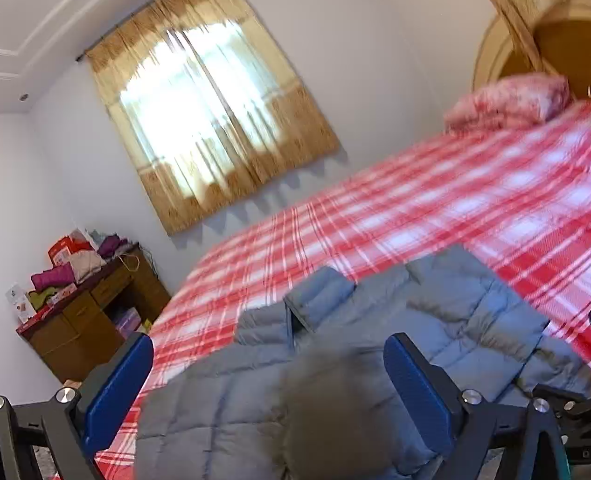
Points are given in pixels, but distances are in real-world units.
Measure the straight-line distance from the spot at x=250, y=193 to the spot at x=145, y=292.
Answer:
1.1 m
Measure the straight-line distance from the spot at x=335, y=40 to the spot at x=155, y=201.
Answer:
1.9 m
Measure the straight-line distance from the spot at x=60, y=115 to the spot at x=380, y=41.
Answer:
2.8 m
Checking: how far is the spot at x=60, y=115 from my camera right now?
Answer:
1.8 m
